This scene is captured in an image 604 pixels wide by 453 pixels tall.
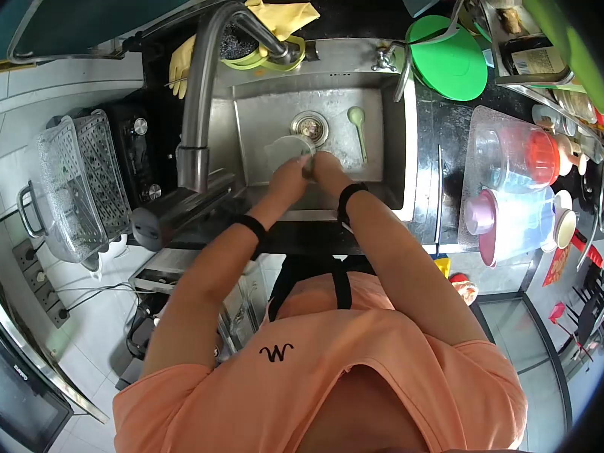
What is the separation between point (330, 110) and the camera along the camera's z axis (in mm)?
581

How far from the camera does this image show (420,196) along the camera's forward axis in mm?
467

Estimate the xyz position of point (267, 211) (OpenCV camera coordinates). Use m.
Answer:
(-0.064, -0.027, 0.419)

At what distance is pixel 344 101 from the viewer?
1.839 feet

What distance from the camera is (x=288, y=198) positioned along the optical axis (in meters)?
0.445

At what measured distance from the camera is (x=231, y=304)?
3.624ft

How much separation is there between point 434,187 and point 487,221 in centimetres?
14.7

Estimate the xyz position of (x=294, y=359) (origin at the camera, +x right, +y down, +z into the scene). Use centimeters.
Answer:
(-0.5, 13.8, 21.1)

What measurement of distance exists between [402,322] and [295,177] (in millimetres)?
340

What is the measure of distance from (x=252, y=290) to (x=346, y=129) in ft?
3.539

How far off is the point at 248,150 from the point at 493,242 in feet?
2.256

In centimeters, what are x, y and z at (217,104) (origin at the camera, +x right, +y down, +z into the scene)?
(-21.2, -31.9, 51.2)

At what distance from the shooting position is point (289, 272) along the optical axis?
679 millimetres

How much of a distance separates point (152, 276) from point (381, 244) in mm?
1035

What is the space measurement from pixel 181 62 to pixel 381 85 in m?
0.499

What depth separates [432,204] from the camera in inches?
18.43

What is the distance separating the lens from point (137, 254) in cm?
86.7

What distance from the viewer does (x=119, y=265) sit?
752 millimetres
